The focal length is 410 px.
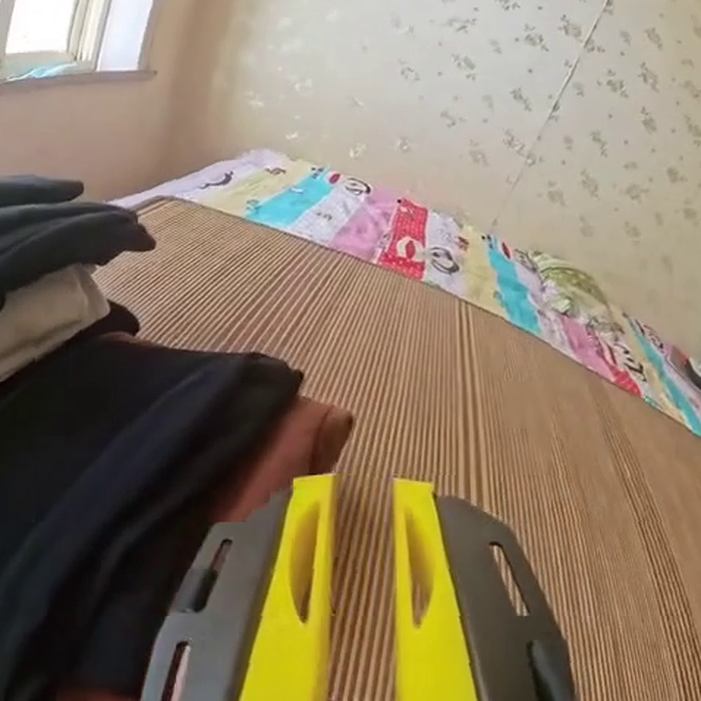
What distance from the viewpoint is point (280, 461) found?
1.008 feet

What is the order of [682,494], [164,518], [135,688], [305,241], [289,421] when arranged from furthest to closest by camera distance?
[305,241]
[682,494]
[289,421]
[164,518]
[135,688]

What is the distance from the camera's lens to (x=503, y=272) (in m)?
1.34

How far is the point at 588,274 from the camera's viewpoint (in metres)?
1.56

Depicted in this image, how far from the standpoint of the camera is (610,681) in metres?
0.29

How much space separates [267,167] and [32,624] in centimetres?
154.1

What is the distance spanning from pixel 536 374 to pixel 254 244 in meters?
0.64

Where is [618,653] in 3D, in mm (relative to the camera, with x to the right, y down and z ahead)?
(321, 326, 326)

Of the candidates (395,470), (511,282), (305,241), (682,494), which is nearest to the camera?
(395,470)

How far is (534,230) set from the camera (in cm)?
162.9

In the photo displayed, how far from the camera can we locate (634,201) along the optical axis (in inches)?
58.08

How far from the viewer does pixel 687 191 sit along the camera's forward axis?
1.39 metres

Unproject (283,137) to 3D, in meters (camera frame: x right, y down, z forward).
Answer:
(-0.271, -0.899, 1.661)

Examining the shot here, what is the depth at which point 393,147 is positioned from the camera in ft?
5.29

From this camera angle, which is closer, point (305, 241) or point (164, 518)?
point (164, 518)

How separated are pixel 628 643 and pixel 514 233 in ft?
5.20

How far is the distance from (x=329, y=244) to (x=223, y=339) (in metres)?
0.50

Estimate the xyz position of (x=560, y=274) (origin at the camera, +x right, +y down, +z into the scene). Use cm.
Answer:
(77.0, -32.4, 146.8)

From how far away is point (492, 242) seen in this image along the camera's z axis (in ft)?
5.22

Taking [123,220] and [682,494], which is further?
[682,494]

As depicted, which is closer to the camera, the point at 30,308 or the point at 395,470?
the point at 30,308

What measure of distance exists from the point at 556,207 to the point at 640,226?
375 mm

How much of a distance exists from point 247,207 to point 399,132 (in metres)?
0.85
